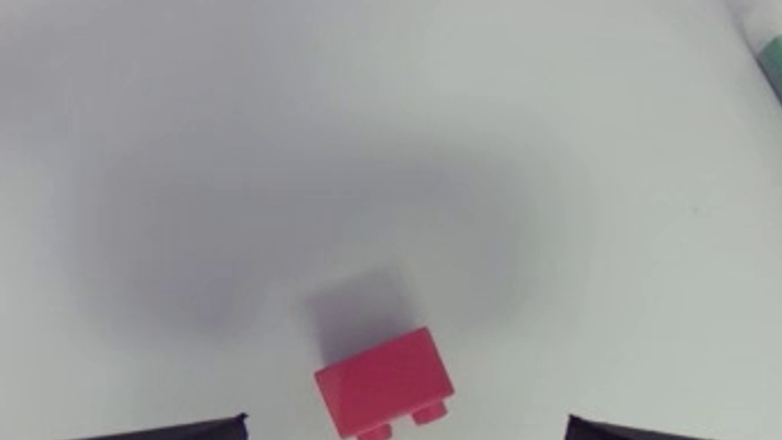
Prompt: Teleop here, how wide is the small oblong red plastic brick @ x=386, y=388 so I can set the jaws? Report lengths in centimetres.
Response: It's about 2.0 cm across.

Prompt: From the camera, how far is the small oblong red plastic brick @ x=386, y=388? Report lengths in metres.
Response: Close to 0.129 m.

